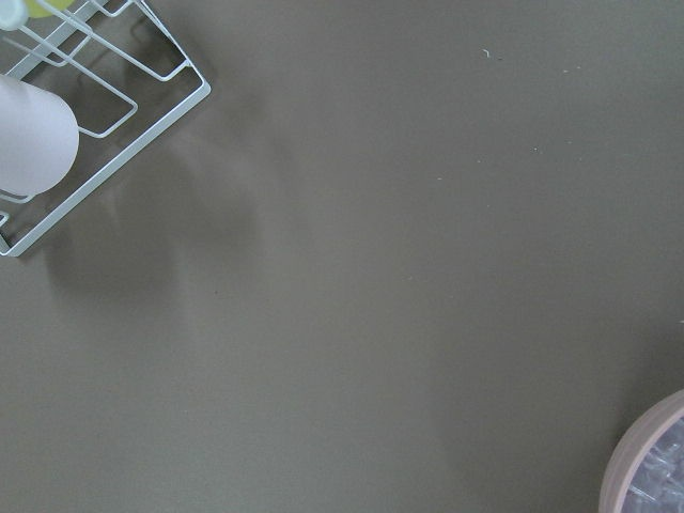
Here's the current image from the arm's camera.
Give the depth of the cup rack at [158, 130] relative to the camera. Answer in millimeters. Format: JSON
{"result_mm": 417}
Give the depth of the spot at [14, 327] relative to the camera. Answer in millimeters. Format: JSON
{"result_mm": 425}
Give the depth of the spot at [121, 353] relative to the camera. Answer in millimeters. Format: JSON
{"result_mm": 411}
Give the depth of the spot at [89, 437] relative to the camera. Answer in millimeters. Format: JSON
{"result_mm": 409}
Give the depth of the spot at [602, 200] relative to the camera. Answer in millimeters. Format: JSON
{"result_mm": 369}
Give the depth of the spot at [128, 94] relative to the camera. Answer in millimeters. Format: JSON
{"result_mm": 424}
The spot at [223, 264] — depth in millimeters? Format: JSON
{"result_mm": 404}
